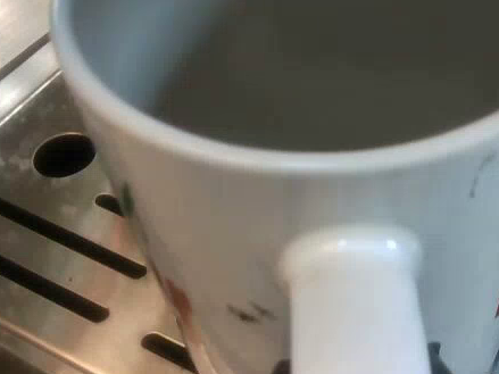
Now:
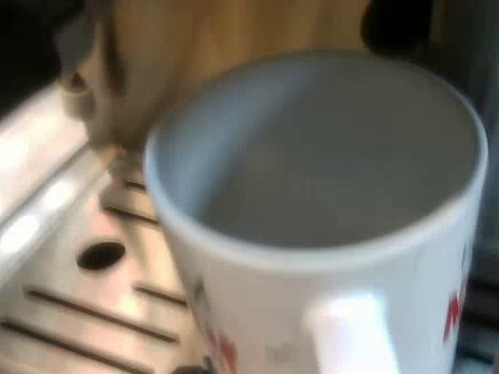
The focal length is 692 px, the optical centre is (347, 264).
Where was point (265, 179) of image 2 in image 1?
[257, 52]
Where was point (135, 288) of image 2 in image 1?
[100, 203]
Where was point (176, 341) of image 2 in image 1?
[141, 277]
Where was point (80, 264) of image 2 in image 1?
[37, 166]
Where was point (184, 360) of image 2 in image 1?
[147, 302]
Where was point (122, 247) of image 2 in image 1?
[91, 151]
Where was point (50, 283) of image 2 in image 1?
out of view
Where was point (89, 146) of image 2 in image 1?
hidden
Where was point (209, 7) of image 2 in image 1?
out of view
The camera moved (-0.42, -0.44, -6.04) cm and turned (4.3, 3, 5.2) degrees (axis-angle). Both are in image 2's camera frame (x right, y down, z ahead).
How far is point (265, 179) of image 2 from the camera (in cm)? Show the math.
In image 1: (257, 52)
Lens distortion: small
Without the rotation = (257, 52) rotated by (-4.3, -3, -5.2) degrees = (206, 116)
Shift in y = 116 - 179 = -63 px
Pixels from centre = 116 - 264 = -148 px
Depth = (focal length * move down - pixels from centre * move ahead) / shift = (692 * (-0.44) - (-148) * (-6.04)) / (-63) = (-304.48 - 893.92) / (-63) = -1198.4 / (-63) = 19.0 cm
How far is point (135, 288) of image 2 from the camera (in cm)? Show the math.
In image 1: (100, 203)
Lens distortion: small
Without the rotation = (100, 203) rotated by (-4.3, -3, -5.2) degrees = (57, 279)
Shift in x = 57 - 135 = -78 px
Pixels from centre = 57 - 347 = -290 px
Depth = (focal length * move right - pixels from centre * move ahead) / shift = (692 * (-0.42) - (-290) * (-6.04)) / (-78) = (-290.64 - 1751.6) / (-78) = -2042.24 / (-78) = 26.2 cm
